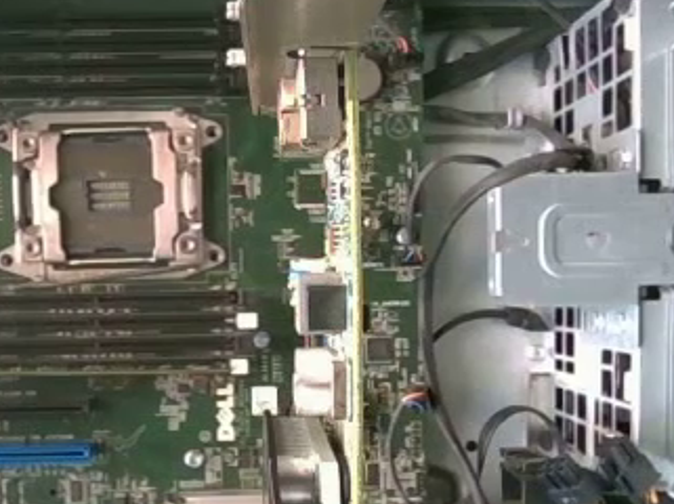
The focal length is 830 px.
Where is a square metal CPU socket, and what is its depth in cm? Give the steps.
Location: (106, 183)
Edge pixels: (14, 197), (203, 194)
Size in pixels = √((203 - 14)² + (197 - 194)²) = 189 px
Physical size ≈ 8.4 cm
Distance from the camera = focal length · physical size / size in pixels = 830 · 8.4 / 189 = 36.9 cm
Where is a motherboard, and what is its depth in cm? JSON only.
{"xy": [70, 274], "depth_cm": 37.3}
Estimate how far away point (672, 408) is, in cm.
30.5
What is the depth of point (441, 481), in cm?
39.1
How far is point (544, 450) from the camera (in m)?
0.396
